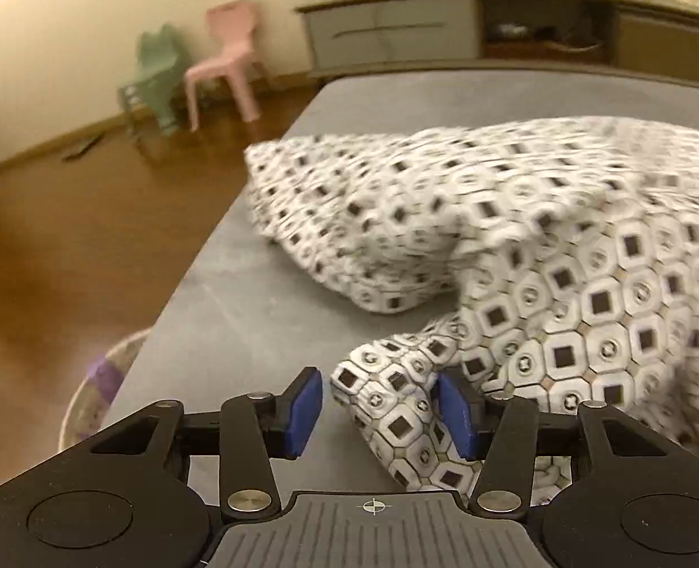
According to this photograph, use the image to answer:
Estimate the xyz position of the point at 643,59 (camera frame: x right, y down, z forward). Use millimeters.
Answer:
(993, -781, 1044)

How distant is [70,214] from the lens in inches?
60.24

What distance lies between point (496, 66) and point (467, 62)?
0.337ft

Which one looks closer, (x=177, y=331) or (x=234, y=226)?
(x=177, y=331)

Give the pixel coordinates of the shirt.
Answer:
[597, 277]

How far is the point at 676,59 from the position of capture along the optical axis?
38.75 inches

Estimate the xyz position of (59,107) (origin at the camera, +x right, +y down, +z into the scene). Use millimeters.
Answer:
(-2030, -1200, 2235)

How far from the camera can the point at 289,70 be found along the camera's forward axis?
6.009 feet

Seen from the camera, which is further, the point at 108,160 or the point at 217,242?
the point at 108,160

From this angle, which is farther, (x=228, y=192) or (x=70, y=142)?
(x=70, y=142)

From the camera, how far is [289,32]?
5.549 feet

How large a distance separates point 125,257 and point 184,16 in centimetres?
137.0

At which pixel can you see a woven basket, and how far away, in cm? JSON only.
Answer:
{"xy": [98, 385], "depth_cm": 47.1}

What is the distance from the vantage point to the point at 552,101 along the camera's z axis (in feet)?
0.901

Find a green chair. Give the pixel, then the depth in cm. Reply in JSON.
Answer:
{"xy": [158, 78], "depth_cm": 174.6}

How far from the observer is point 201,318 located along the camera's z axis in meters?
0.192

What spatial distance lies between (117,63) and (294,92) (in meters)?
1.156

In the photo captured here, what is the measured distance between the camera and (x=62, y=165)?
6.861 ft

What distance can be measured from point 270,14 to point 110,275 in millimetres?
1353

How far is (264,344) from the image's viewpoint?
17.7cm

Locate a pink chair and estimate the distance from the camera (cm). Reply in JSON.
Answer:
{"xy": [226, 61], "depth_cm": 158.7}
